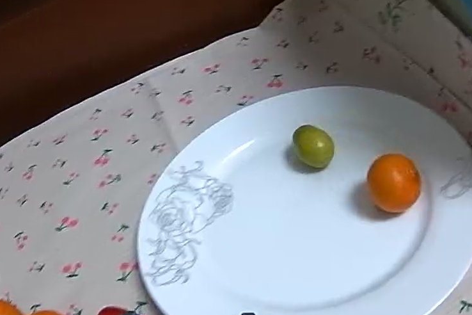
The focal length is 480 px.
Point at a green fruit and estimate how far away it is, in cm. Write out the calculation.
Pixel: (313, 146)
Opposite edges: (292, 136), (333, 156)
Apparent span = sqrt((333 - 292)^2 + (156 - 136)^2) = 46 px
Actual span ≈ 2.7 cm
Distance from the camera = focal length * actual span / apparent span = 480 * 2.7 / 46 = 28.2 cm
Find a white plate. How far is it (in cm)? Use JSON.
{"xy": [242, 230], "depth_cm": 27.9}
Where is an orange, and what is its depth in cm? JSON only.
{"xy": [394, 181], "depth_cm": 23.2}
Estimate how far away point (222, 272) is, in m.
0.261
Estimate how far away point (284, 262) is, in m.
0.251
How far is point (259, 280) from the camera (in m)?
0.250
